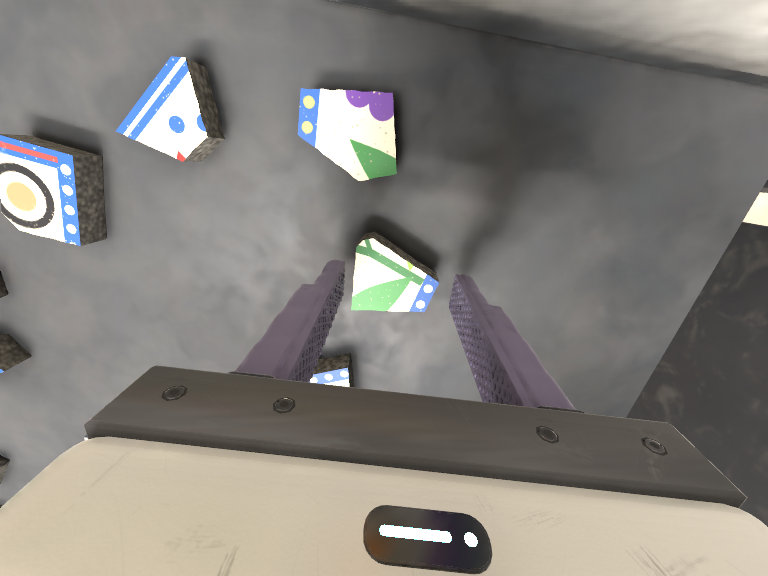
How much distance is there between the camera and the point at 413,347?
0.256 metres

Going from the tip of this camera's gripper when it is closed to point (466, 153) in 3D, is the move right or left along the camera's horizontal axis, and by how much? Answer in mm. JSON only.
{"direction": "right", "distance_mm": 43}

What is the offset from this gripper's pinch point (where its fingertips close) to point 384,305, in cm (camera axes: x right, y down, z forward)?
(-0.9, 1.4, 1.1)

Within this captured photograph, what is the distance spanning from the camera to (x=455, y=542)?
4.7 cm

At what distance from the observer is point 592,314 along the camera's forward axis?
0.789 ft

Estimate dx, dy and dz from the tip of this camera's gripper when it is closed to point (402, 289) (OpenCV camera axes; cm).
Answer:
(0.3, 0.3, 0.6)

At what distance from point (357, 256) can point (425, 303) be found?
5.6 cm

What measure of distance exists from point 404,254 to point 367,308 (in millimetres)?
45

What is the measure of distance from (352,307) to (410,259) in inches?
2.04

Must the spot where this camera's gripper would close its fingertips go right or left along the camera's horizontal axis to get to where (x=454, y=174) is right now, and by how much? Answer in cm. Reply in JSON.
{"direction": "right", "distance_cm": 3.7}

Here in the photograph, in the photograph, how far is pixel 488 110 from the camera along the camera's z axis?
19.3cm

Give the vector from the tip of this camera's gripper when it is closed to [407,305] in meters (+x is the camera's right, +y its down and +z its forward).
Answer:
(0.007, 0.014, 0.010)

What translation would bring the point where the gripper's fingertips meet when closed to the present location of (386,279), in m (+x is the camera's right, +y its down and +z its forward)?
(-0.008, -0.003, 0.004)

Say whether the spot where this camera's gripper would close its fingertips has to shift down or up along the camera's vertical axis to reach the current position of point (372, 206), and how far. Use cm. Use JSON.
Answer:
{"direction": "up", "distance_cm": 5.3}

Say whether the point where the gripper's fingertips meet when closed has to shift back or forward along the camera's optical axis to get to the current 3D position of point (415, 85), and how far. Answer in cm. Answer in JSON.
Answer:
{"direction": "back", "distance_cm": 1.9}

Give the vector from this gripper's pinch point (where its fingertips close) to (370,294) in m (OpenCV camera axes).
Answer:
(-0.018, 0.007, 0.008)

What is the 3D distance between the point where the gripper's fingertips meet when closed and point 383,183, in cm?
6.8

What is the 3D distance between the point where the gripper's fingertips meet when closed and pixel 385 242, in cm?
3.0

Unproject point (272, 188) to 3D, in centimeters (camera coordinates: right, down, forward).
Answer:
(-7.5, -6.7, 21.4)

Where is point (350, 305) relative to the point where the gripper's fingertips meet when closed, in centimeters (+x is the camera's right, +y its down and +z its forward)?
(-3.5, 1.6, 3.6)
